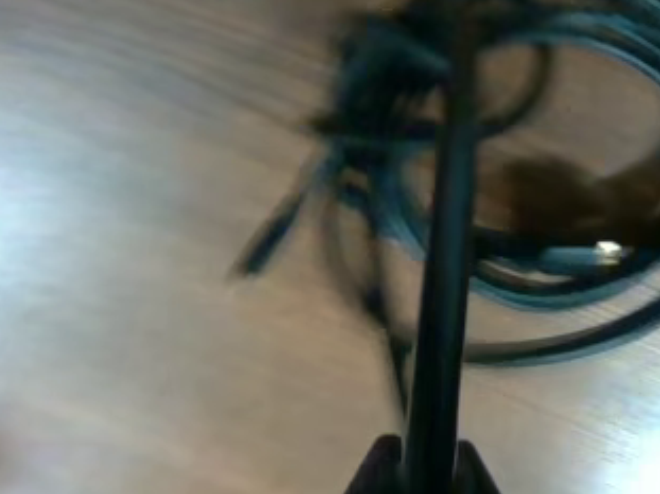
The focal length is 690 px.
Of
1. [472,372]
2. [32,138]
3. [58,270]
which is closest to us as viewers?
[472,372]

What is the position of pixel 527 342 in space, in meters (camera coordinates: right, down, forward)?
(0.080, 0.039, 0.271)

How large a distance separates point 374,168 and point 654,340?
128mm

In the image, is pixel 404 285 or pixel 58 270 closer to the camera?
pixel 404 285

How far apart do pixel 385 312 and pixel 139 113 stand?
12.8 cm

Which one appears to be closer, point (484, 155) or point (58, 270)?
point (484, 155)

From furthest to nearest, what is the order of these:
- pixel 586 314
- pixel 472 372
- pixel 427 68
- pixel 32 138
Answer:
1. pixel 32 138
2. pixel 472 372
3. pixel 586 314
4. pixel 427 68

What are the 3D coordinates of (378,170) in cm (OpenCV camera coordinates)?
(1.9, -2.8, 25.6)

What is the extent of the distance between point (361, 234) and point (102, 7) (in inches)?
5.24

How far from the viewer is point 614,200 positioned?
0.794 ft

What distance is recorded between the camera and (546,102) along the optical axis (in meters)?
0.24

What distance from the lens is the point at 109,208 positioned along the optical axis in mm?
309

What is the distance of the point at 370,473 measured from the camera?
0.08 metres

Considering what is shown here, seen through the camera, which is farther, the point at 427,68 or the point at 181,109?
the point at 181,109

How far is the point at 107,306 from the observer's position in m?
0.33

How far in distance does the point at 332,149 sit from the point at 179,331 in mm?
114

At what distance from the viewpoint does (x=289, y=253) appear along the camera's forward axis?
0.952 feet

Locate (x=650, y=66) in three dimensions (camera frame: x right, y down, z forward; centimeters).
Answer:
(10.8, -6.1, 21.8)

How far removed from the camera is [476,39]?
230 millimetres

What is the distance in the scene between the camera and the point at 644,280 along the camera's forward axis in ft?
0.81

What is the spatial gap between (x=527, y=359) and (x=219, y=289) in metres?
0.13

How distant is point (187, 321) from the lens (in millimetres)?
317

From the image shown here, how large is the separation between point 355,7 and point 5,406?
0.26 m
